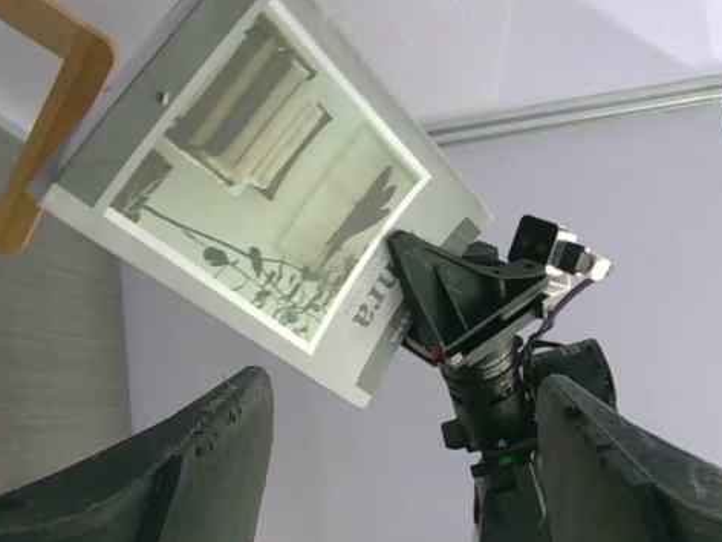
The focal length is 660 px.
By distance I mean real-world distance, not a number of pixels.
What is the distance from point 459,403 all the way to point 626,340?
0.50 meters

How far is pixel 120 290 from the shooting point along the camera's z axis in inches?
38.50

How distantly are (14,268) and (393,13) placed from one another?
491 mm

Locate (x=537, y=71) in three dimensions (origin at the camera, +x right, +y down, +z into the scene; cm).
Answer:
(23.0, -25.8, 84.9)

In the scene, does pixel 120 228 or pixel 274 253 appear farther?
pixel 274 253

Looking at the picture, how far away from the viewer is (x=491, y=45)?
0.78 metres

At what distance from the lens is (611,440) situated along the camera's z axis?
0.09 meters

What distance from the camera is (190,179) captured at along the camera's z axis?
1.045 feet

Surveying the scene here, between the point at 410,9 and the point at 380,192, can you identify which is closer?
the point at 380,192

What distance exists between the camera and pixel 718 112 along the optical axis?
93.1cm

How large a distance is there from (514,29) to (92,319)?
2.093 ft

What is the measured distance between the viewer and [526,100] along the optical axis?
3.012 ft

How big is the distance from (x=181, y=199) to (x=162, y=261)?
3.0 cm

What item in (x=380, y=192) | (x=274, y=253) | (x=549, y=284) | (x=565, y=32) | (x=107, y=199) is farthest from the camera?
(x=565, y=32)

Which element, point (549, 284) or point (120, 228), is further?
point (549, 284)

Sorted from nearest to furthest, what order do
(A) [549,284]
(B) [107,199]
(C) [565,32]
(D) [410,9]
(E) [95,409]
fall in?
1. (B) [107,199]
2. (A) [549,284]
3. (D) [410,9]
4. (C) [565,32]
5. (E) [95,409]

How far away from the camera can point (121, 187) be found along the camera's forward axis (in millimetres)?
301

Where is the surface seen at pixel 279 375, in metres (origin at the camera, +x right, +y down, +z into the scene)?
(-0.115, 0.150, 0.952)

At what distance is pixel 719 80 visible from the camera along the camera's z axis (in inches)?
35.89

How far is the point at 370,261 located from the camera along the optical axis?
0.40 metres

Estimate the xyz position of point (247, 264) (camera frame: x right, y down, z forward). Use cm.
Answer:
(-5.7, -0.3, 34.5)

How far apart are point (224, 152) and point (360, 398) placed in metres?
0.17

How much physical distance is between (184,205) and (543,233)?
0.28 m
